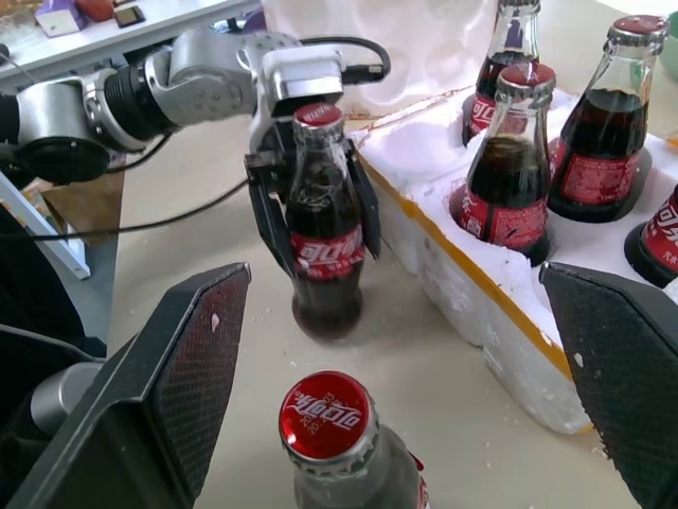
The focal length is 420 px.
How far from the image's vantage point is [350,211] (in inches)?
10.02

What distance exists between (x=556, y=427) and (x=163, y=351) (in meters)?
0.27

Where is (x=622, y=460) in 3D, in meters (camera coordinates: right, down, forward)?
(0.051, 0.037, 0.074)

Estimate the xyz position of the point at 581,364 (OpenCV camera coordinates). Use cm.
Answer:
(5.1, 2.3, 8.6)

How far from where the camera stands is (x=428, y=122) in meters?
0.36

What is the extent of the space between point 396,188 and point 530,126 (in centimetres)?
9.6

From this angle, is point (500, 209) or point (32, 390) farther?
point (32, 390)

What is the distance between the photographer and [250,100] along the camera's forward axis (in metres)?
0.31

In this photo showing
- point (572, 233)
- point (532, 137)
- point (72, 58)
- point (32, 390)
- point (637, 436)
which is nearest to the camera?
point (637, 436)

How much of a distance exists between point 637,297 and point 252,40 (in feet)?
1.02

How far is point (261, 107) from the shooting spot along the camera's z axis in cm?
26.6

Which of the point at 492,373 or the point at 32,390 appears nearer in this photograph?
the point at 492,373

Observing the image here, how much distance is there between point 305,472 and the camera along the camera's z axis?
12.0cm

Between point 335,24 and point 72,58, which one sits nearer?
point 335,24

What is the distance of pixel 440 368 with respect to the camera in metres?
0.30

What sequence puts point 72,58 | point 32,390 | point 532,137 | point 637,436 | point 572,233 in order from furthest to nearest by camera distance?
point 72,58 > point 32,390 > point 572,233 > point 532,137 > point 637,436

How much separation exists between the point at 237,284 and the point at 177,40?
28.0cm

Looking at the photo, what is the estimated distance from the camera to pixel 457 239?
25.2 cm

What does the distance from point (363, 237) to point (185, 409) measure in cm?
22.3

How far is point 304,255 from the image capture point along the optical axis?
0.26 metres

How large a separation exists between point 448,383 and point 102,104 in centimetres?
33.0

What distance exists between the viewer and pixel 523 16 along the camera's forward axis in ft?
0.98

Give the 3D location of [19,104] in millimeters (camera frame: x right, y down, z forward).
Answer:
(-239, -113, 311)
